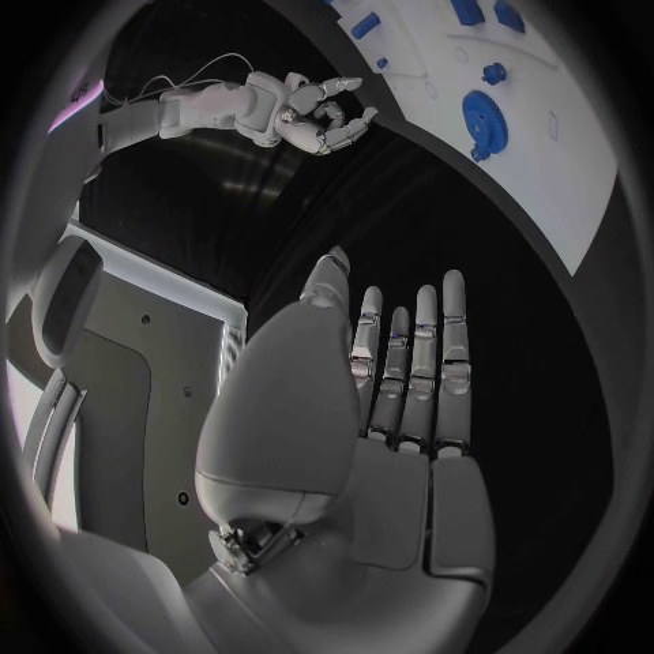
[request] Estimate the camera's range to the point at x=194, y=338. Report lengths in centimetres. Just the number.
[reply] 134
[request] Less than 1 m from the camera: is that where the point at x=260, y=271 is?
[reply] No.
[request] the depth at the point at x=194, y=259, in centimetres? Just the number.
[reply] 131
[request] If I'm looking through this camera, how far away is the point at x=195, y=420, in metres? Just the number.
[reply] 1.19
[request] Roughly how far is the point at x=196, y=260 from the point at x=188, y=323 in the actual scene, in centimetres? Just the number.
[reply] 45
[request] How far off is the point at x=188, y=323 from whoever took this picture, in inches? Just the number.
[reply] 52
